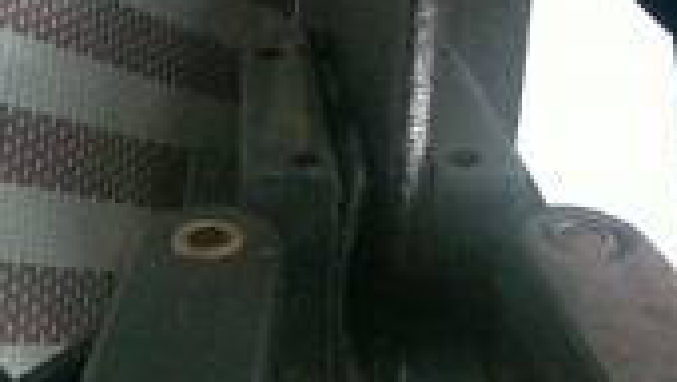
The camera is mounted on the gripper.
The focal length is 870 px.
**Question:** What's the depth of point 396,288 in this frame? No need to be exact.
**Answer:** 8 centimetres from the camera.

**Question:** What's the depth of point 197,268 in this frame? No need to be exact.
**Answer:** 7 centimetres from the camera.

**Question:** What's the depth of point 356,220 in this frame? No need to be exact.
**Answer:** 9 centimetres from the camera.

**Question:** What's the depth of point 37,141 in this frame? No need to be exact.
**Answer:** 13 centimetres from the camera.

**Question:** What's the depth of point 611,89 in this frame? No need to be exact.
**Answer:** 39 centimetres from the camera.

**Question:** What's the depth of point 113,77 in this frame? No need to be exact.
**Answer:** 14 centimetres from the camera.

